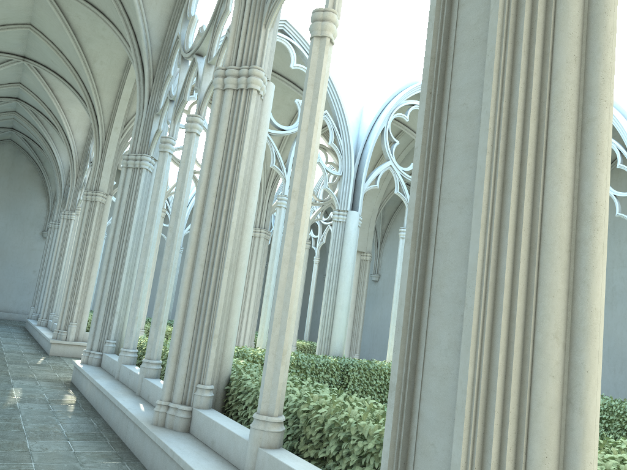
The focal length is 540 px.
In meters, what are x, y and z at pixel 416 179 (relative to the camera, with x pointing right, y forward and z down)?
(0.49, 2.58, -0.27)

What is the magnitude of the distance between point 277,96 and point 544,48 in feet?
42.9

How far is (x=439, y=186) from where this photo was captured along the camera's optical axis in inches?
99.9

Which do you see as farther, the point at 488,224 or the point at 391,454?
the point at 391,454

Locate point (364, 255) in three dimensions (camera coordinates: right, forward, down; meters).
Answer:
(1.65, 17.79, 0.67)

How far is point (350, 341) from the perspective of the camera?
17.4 meters

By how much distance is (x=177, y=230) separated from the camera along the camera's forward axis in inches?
279

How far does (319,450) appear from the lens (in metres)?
3.97

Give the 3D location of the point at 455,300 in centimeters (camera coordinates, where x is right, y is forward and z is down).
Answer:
(61, 232, 28)

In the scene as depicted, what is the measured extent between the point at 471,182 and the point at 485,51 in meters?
0.61

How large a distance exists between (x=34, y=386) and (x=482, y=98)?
8398 mm

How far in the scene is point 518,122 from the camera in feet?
7.30

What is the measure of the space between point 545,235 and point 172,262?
561 cm

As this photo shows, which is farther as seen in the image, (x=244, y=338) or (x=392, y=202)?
(x=392, y=202)

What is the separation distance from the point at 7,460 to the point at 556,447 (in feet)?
15.1

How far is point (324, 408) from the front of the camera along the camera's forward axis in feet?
13.5

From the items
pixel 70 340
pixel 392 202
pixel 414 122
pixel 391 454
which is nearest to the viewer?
pixel 391 454

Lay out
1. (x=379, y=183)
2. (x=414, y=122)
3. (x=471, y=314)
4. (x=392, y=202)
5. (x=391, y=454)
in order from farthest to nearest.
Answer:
1. (x=392, y=202)
2. (x=379, y=183)
3. (x=414, y=122)
4. (x=391, y=454)
5. (x=471, y=314)

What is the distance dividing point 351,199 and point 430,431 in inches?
400

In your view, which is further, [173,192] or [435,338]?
[173,192]

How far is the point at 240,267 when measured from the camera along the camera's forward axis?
5.65m

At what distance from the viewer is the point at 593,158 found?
2.14m

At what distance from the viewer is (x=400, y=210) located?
77.2ft
